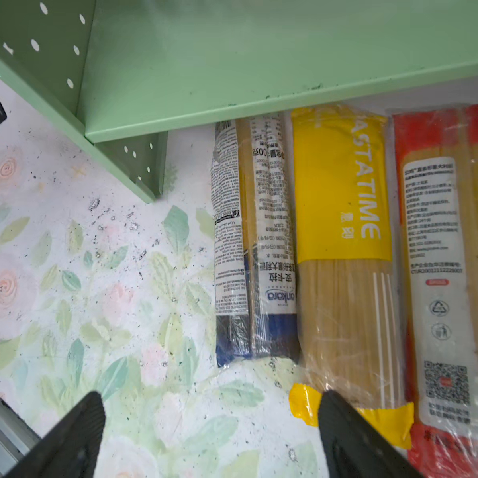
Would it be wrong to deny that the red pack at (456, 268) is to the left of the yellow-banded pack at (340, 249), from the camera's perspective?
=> No
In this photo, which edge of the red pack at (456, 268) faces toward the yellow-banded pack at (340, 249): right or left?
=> Left
